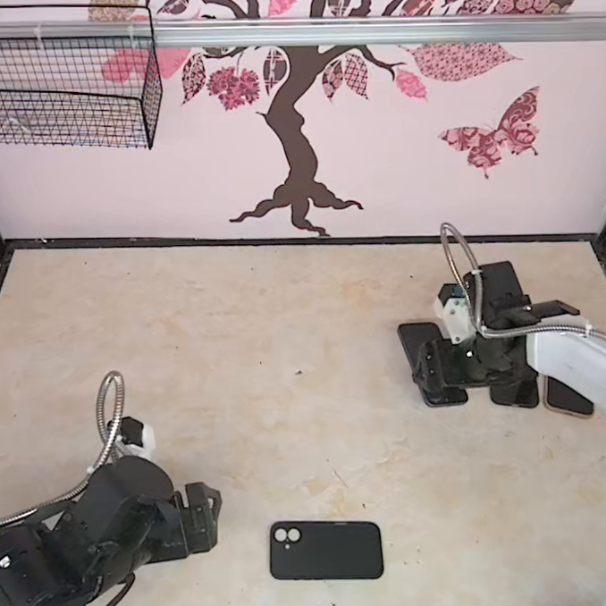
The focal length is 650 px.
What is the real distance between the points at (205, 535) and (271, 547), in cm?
23.7
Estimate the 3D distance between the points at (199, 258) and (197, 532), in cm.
64.7
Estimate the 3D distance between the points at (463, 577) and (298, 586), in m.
0.216
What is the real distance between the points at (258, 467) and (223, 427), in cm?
8.8
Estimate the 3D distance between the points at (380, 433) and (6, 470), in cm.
55.2
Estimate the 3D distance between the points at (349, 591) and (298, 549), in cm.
8.3
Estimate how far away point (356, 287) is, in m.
1.171
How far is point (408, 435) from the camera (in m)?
0.976
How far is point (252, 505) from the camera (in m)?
0.920
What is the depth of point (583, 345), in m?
0.628
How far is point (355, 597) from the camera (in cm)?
83.0
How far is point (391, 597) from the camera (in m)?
0.834
